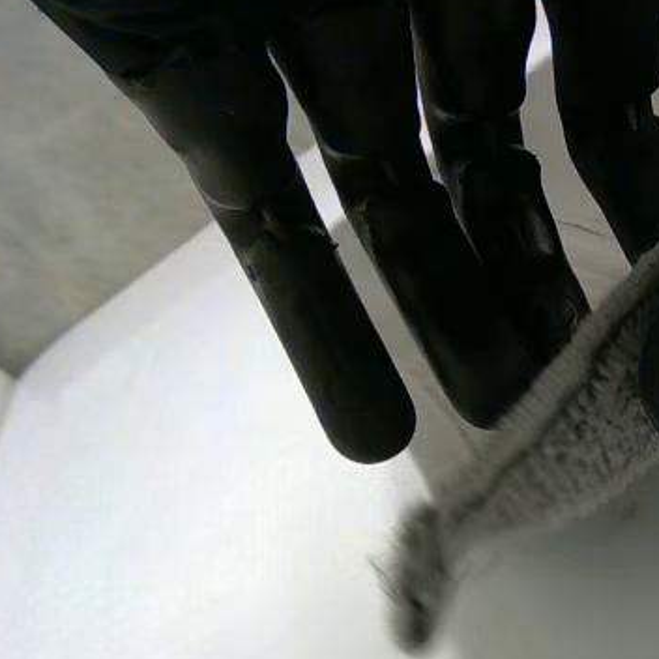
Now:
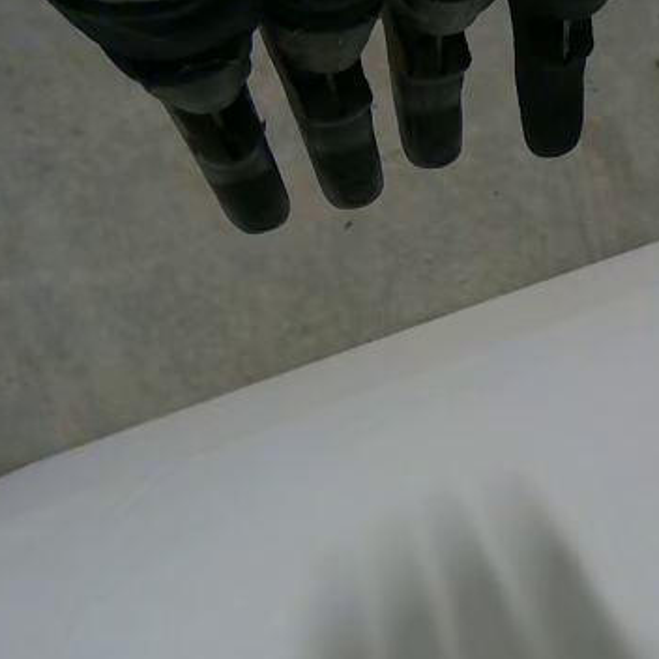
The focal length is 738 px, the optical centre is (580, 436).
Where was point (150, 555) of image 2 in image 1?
[212, 368]
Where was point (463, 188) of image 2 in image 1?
out of view
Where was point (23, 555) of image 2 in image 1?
[102, 402]
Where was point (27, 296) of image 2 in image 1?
out of view
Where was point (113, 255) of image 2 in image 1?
[43, 111]
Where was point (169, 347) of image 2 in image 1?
[135, 194]
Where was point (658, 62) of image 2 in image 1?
out of view
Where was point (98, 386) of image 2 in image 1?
[86, 250]
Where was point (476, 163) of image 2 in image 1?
out of view
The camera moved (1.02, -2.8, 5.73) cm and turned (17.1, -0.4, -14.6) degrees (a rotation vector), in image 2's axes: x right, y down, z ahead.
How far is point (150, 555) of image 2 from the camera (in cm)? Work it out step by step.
Match in image 1: (212, 368)
Lens distortion: small
Corrected for the turn = (212, 368) rotated by (-17.1, 0.4, 14.6) degrees = (220, 497)
Parallax in x = 220 - 150 = 70 px
Pixels from centre = 220 - 580 = -360 px
Depth = (focal length × move right - pixels from centre × move ahead) / parallax = (738 × 1.02 - (-360) × 5.73) / 70 = (752.76 - (-2062.8)) / 70 = 2815.56 / 70 = 40.2 cm
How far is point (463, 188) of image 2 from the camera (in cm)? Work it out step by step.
Match in image 1: out of view, so can't triangulate
Depth by eye ≈ 63.9 cm
